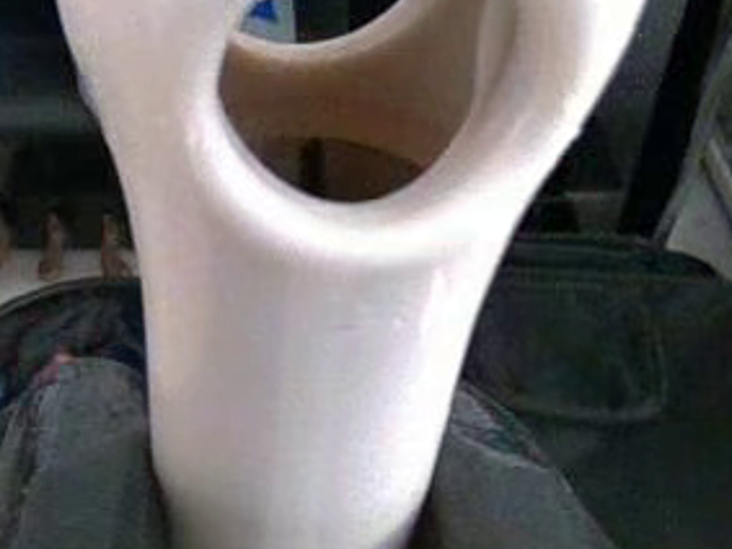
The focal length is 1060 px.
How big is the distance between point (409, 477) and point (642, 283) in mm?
933

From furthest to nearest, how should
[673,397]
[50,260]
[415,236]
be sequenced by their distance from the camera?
[50,260]
[673,397]
[415,236]

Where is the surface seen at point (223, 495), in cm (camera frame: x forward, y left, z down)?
(7.1, 1.0, 1.5)

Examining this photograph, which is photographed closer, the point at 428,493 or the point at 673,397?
the point at 428,493

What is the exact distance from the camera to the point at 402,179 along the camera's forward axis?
0.221 feet

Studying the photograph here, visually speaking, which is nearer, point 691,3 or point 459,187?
point 459,187

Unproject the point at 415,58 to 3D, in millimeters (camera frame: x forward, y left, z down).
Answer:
(65, -3, -13)

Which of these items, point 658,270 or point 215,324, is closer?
point 215,324

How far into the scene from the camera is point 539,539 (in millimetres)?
70

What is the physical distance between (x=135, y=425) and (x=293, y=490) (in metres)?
0.015

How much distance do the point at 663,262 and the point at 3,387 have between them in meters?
0.590

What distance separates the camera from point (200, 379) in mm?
67

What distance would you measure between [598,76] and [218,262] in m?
0.025

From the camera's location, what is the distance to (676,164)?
104.1cm

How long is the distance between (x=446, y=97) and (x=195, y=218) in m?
0.016

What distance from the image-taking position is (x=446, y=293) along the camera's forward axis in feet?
0.203

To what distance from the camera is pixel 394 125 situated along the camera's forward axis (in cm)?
6.6

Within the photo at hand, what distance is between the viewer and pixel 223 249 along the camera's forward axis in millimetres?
62

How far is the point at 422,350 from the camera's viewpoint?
6.4 cm

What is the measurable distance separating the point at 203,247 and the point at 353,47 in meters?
0.015

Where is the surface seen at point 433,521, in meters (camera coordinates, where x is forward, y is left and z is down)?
(0.077, -0.005, 0.018)

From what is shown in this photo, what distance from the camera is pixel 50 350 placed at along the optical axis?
811mm

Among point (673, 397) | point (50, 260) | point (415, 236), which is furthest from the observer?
point (50, 260)
